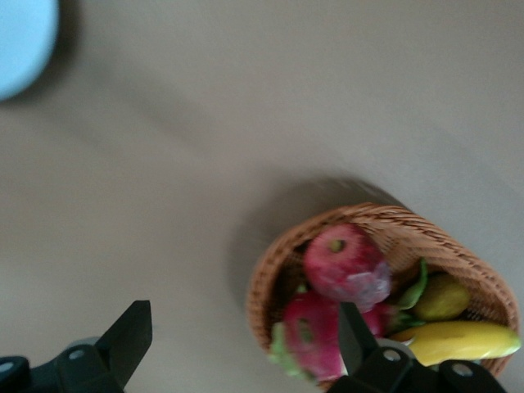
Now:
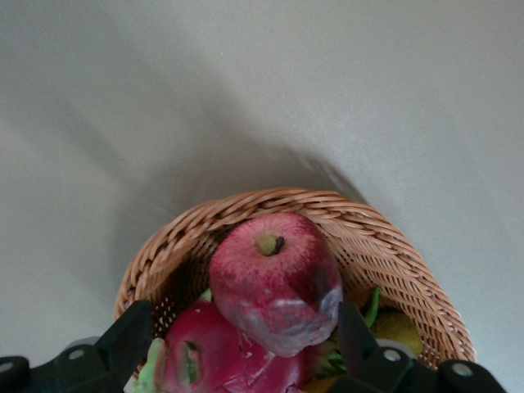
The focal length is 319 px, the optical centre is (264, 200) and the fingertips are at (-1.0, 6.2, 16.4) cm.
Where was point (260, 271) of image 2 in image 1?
[335, 262]
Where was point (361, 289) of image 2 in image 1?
[411, 262]
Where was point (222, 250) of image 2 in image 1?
[308, 255]
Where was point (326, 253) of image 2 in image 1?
[371, 243]
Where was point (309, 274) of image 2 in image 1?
[363, 257]
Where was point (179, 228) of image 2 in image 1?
[275, 249]
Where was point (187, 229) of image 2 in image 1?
[281, 249]
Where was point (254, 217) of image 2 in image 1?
[321, 231]
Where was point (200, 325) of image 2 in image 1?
[303, 307]
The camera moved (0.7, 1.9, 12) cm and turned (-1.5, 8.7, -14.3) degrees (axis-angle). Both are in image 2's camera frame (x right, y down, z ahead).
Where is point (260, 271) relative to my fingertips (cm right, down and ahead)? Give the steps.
Match in image 1: (335, 262)
Lens distortion: small, but the shift is too small to rely on once the turn is undone
Depth ≈ 16.3 cm
Right of the camera = (x - centre x) × depth / focal length = (260 - 264) × 16.3 / 319 = -0.2 cm
Down from the camera = (y - centre y) × depth / focal length = (271 - 200) × 16.3 / 319 = 3.6 cm
Offset = (right, down, depth) - fingertips = (-0.2, 3.6, 16.3) - (-1.0, 6.2, 16.4) = (0.8, -2.6, -0.1) cm
Between the fingers? no
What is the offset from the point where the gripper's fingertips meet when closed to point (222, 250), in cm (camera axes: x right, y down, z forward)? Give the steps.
Match in image 1: (308, 255)
Lens distortion: small
Corrected for the turn = (308, 255) rotated by (1.5, -8.7, 14.3) degrees = (246, 249)
Disparity in x = 246 - 222 = 24 px
Pixels from centre = 246 - 264 = -18 px
Depth = (focal length × move right - pixels from centre × move ahead) / disparity = (319 × 0.7 - (-18) × 12) / 24 = (223.3 - (-216)) / 24 = 439.3 / 24 = 18.3 cm
Right of the camera = (x - centre x) × depth / focal length = (222 - 264) × 18.3 / 319 = -2.4 cm
Down from the camera = (y - centre y) × depth / focal length = (250 - 200) × 18.3 / 319 = 2.9 cm
Offset = (right, down, depth) - fingertips = (-2.4, 2.9, 18.3) - (-1.0, 6.2, 16.4) = (-1.4, -3.3, 1.9) cm
Between the fingers? no
